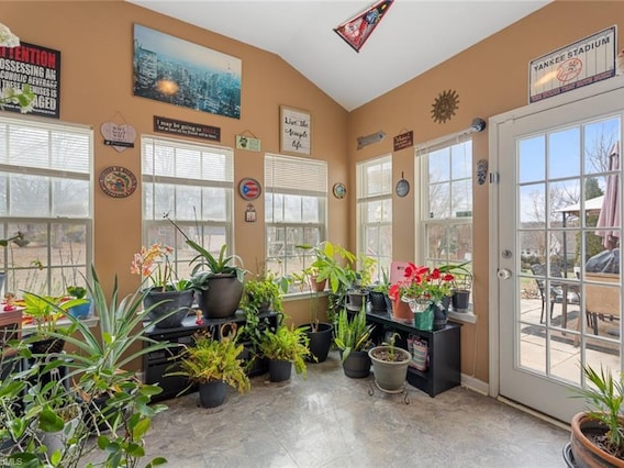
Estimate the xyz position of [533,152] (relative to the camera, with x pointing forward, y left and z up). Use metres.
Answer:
(2.16, -1.55, 0.57)

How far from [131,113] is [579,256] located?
3431mm

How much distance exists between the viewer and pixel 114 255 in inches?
103

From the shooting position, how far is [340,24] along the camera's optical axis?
2716mm

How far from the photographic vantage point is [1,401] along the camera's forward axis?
2.66ft

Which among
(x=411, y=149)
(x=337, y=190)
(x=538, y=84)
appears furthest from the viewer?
(x=337, y=190)

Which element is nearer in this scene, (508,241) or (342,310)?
(508,241)

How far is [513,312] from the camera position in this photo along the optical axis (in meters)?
2.25

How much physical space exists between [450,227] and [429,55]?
1.50m

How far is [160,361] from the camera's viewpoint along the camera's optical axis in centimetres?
243

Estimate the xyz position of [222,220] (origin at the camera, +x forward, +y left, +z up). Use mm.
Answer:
(3117, 850, 132)

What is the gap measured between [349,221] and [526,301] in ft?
6.72

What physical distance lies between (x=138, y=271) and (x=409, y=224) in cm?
234

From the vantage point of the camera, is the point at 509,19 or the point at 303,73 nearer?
the point at 509,19

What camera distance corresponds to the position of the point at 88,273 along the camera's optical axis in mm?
2547

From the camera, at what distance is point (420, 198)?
9.84 ft

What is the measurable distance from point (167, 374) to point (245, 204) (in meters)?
1.57

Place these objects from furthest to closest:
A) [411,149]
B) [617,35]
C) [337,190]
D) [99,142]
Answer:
[337,190], [411,149], [99,142], [617,35]

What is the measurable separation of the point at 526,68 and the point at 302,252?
99.3 inches

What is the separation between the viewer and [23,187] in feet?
7.83

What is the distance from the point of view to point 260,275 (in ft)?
10.6

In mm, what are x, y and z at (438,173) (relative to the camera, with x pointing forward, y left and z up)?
(2859, -1161, 555)
